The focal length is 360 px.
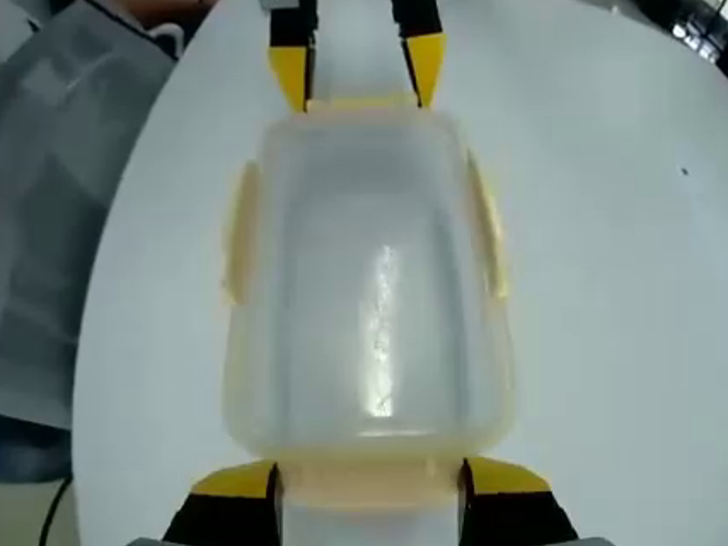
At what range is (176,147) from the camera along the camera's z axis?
289mm

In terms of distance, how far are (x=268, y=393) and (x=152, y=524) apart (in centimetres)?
13.5

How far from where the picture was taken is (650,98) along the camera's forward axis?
0.34m

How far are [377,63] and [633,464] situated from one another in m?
0.42

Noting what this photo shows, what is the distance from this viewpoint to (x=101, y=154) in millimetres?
297

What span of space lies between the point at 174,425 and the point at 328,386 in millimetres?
111

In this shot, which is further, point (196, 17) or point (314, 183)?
point (196, 17)

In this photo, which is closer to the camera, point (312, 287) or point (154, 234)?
point (312, 287)

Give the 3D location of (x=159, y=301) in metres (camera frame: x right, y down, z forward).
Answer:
(-0.146, 0.019, 0.227)

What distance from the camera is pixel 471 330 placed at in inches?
7.59

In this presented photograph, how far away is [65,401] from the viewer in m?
0.19

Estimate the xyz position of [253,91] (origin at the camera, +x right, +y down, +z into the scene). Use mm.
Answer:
(-111, -183, 317)

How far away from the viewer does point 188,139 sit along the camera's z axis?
0.958 ft

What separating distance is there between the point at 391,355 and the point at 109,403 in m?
0.20

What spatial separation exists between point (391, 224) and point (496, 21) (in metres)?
0.41

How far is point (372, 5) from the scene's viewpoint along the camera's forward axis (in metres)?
0.40

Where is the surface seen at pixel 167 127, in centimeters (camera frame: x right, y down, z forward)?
(-19.6, -14.8, 30.3)

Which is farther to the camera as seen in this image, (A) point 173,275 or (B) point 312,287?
(A) point 173,275

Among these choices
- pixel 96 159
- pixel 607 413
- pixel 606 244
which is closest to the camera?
pixel 607 413

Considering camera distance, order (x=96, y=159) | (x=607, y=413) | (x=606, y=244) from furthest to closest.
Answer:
(x=96, y=159)
(x=606, y=244)
(x=607, y=413)

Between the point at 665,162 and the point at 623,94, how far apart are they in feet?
0.38

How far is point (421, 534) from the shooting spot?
6.45 inches

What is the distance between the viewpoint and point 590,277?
0.744 ft
